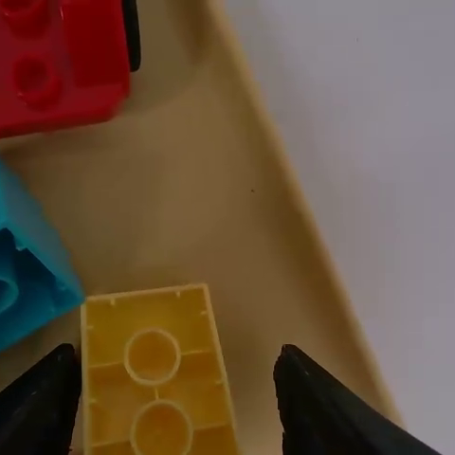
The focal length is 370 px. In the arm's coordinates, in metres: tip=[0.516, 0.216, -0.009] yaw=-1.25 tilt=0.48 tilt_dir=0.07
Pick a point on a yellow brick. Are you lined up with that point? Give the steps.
Yellow brick: pixel (154, 353)
Spot straight below the gripper: (175, 365)
Offset right in the picture ≈ -0.007 m
Offset up in the picture ≈ 0.005 m
Picture right, in the arm's axes = (cos(yaw), sin(yaw)) = (cos(-1.25), sin(-1.25)) = (0.315, -0.949)
Picture up, in the arm's axes = (-sin(yaw), cos(yaw)) = (0.949, 0.315)
Move = offset right × picture right + offset up × picture up = -0.007 × (0.315, -0.949) + 0.005 × (0.949, 0.315) = (0.003, 0.008) m
Goal = tip + move = (0.516, 0.216) + (0.003, 0.008) = (0.519, 0.224) m
Length of the move = √(0.003² + 0.008²) = 0.009 m
Lined up (within 0.02 m)? 0.009 < 0.02, so yes
